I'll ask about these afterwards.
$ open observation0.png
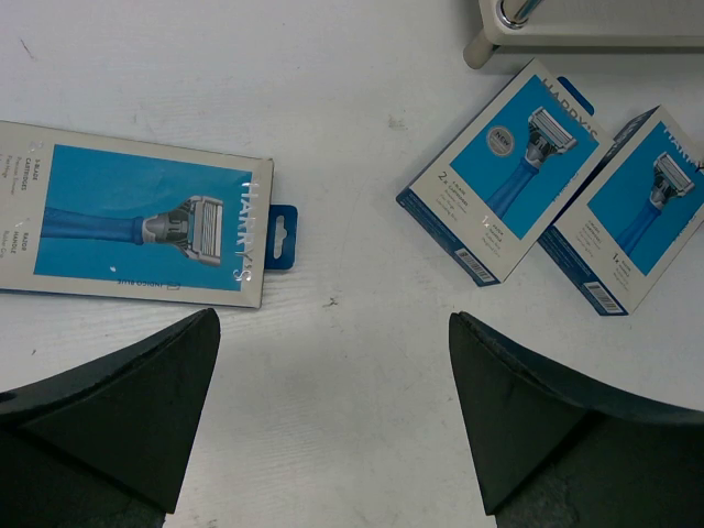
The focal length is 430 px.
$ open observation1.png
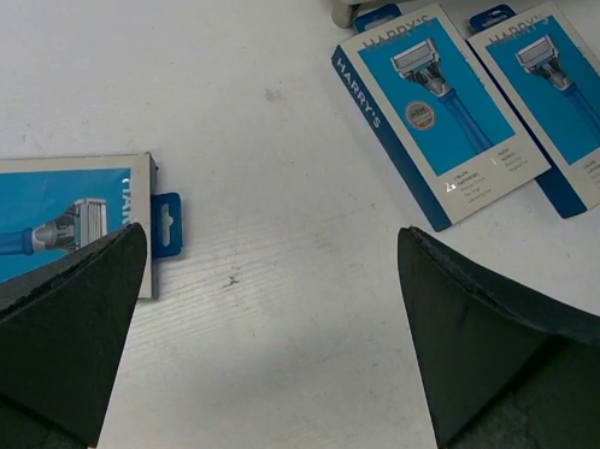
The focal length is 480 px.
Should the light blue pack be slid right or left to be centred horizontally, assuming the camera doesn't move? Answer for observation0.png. left
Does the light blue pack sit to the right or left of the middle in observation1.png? right
